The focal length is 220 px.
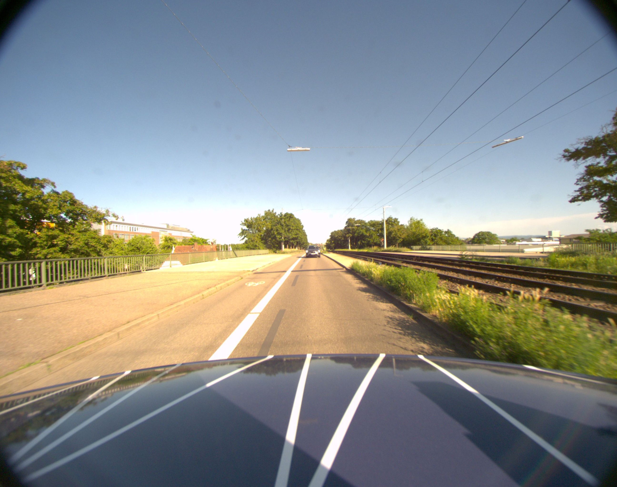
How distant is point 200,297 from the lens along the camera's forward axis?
23.0 feet

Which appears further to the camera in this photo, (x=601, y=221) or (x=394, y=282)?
(x=601, y=221)

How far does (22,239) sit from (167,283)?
5.59 meters

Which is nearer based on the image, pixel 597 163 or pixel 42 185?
pixel 42 185

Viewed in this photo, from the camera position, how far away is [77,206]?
11593mm

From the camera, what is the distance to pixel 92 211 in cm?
1220

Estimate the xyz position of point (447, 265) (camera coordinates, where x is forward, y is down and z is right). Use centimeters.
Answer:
(1190, 105, 757)

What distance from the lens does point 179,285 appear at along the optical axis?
345 inches

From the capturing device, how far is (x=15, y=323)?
15.1 ft

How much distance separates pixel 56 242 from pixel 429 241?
53041 millimetres

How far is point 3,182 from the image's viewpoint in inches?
306

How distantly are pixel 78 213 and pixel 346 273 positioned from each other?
14947mm

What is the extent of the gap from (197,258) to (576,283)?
21.0 metres

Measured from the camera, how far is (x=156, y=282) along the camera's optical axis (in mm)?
9436

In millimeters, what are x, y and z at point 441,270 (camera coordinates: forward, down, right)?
(9865, 1115, 5984)

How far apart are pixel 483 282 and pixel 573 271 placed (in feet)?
15.3

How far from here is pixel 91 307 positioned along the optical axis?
18.9 ft

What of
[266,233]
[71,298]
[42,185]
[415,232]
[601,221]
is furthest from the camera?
[266,233]

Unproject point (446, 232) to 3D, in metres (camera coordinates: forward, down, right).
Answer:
(48.38, -2.97, 30.65)

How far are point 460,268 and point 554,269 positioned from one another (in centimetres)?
338

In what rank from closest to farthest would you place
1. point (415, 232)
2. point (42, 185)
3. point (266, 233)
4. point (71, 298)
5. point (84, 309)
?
1. point (84, 309)
2. point (71, 298)
3. point (42, 185)
4. point (415, 232)
5. point (266, 233)

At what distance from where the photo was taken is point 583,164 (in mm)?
13839

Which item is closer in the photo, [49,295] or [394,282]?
[394,282]
